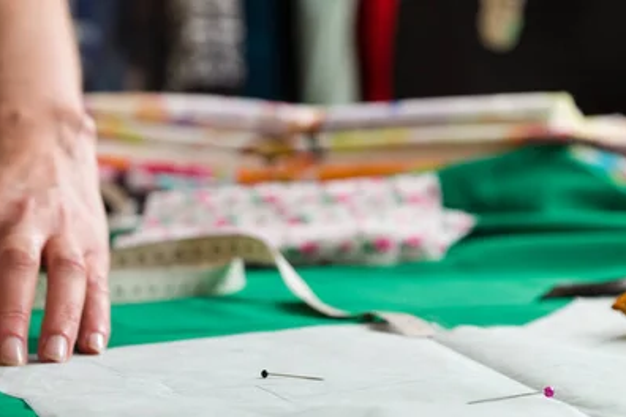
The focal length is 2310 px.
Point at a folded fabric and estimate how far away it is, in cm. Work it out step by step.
Position in the image: (315, 218)
Edge pixels: (119, 237), (473, 221)
Span in the image = √((473 - 119)² + (237 - 221)²) = 354 px
Actual span ≈ 24.9 cm
Distance from the camera = focal length × actual span / span in the image = 2310 × 24.9 / 354 = 162.5 cm
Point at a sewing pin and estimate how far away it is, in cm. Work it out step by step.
Position in the image: (514, 397)
Edge pixels: (468, 403), (555, 390)
Span in the image = √((555 - 468)² + (403 - 390)²) = 88 px
Actual span ≈ 3.9 cm
Distance from the camera = focal length × actual span / span in the image = 2310 × 3.9 / 88 = 102.4 cm
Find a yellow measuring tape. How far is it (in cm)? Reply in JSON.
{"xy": [207, 278], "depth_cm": 137.4}
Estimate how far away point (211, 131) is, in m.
2.08
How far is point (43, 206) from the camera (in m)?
1.26
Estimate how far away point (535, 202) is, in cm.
167.4
